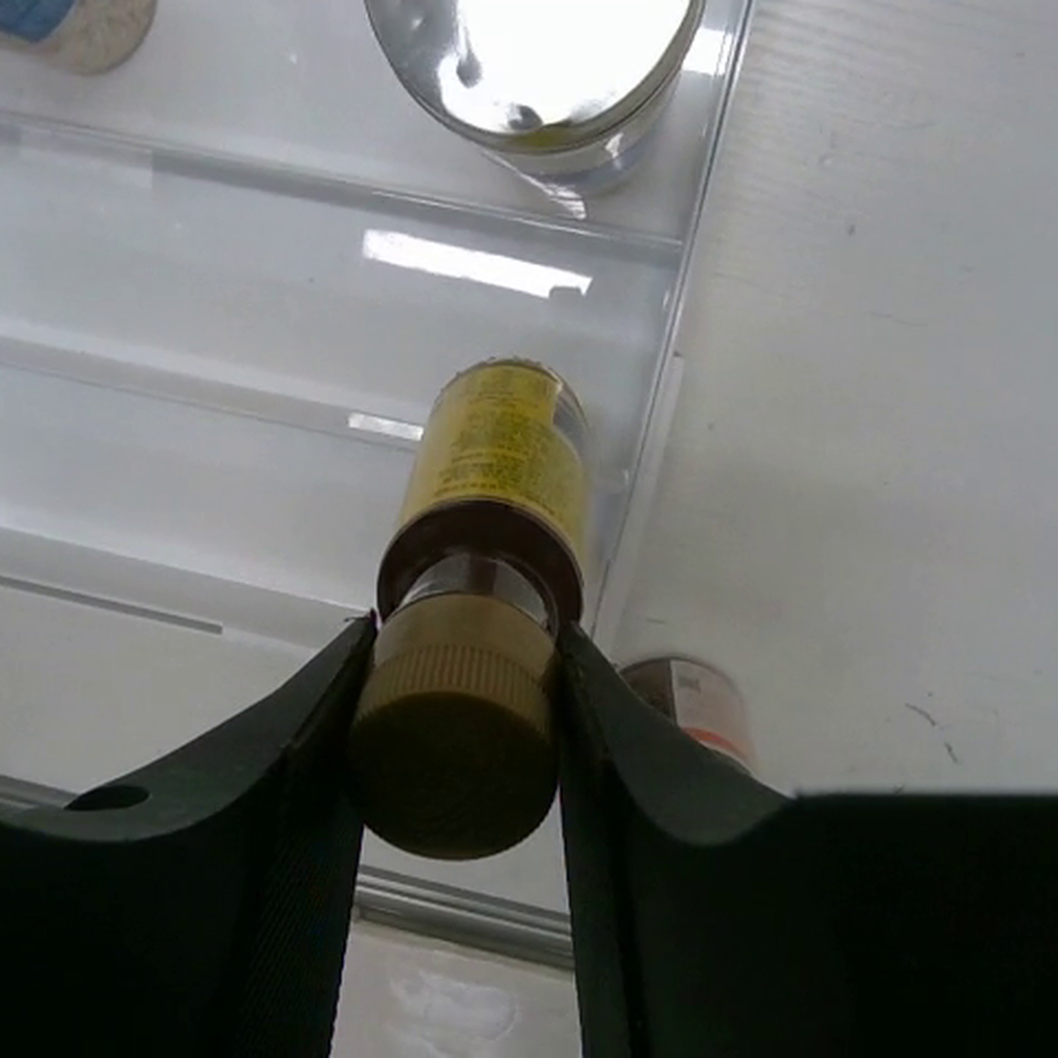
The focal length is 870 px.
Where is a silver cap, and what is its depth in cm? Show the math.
Location: (521, 76)
Opposite edges: (397, 76), (671, 76)
Span in the image = 671 - 397 = 274 px
Actual span ≈ 4.7 cm
Distance from the camera = focal length × actual span / span in the image = 870 × 4.7 / 274 = 14.9 cm
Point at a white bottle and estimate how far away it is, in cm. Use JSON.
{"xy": [76, 34], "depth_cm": 26.3}
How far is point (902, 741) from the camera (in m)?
0.352
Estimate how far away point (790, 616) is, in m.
0.340
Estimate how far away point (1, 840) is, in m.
0.042
